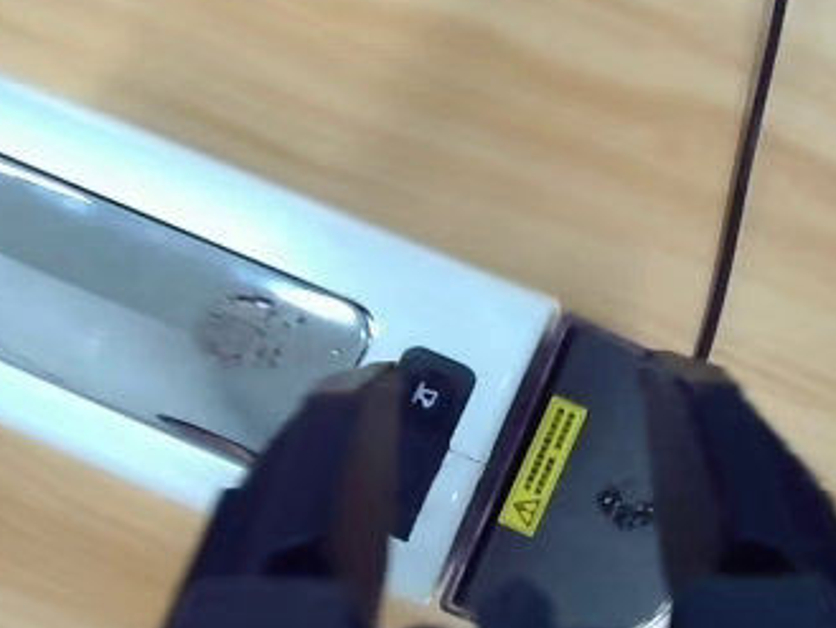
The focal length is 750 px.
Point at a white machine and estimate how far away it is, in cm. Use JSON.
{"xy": [59, 268], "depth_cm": 19.6}
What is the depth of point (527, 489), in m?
0.243
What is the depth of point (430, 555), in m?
0.194
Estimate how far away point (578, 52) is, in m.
0.416
